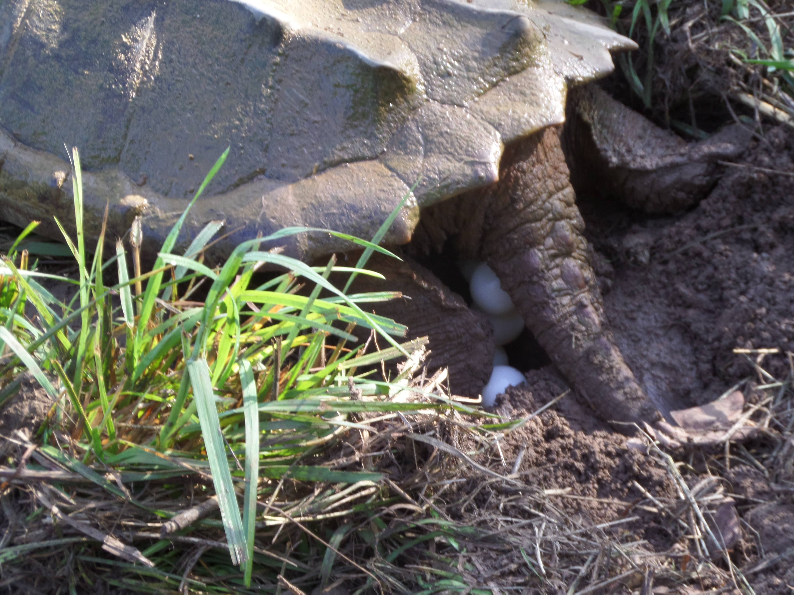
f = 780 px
Tell me how long the white turtle egg at <489, 291> is, end to end. Use a full sentence.
Answer:
The actual length of the white turtle egg at <489, 291> is close to 31 mm.
Looking at this photo, what's the depth of the white turtle egg at <489, 291>? Use a full sentence.
Answer:
The depth of the white turtle egg at <489, 291> is 458 mm.
